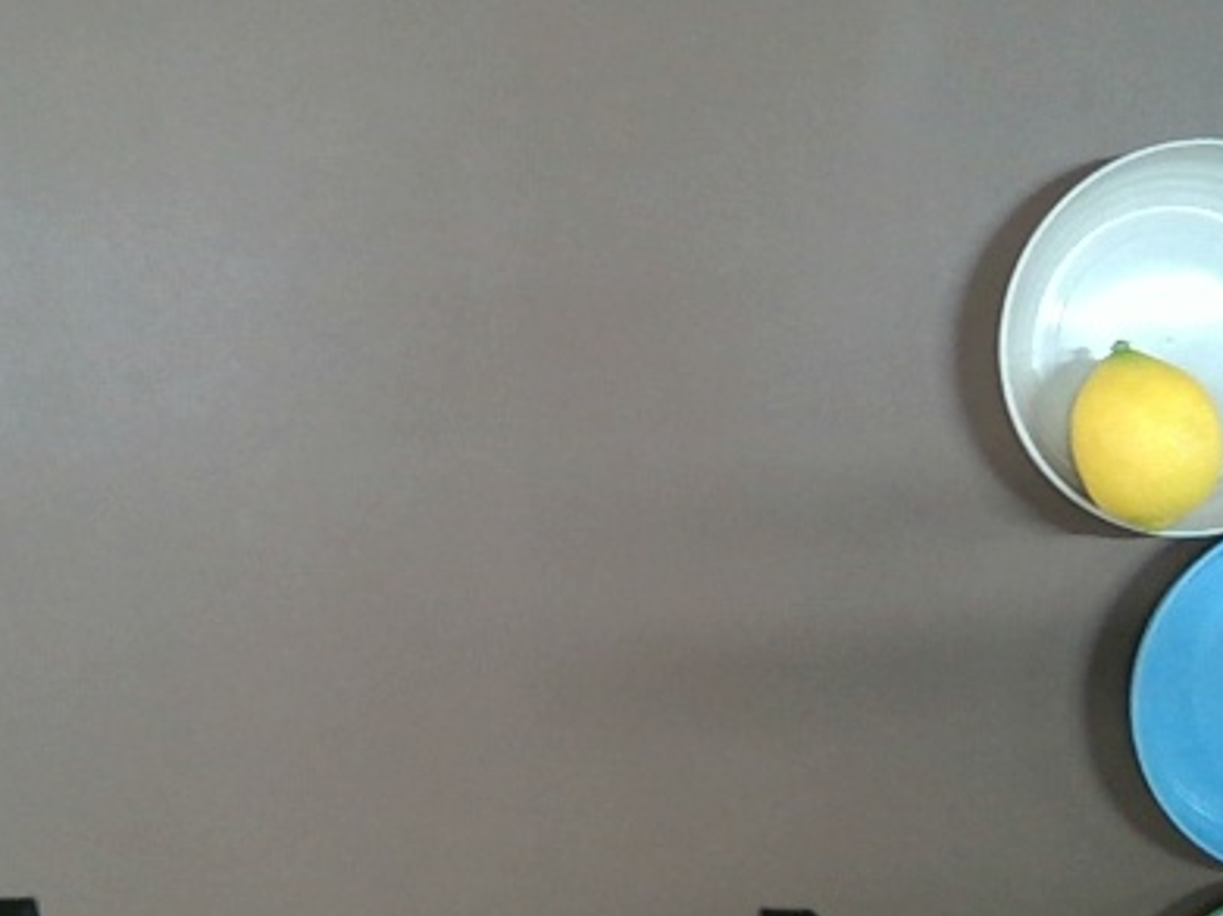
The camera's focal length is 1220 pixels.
Query: Which image half, left or right, should the arm drop a lid in so it is on the other side from the lemon at (1143, 417)?
Result: left
Query: If someone looks at this photo as it is, which side, left or right, should they search for the lemon at (1143, 417)?
Result: right
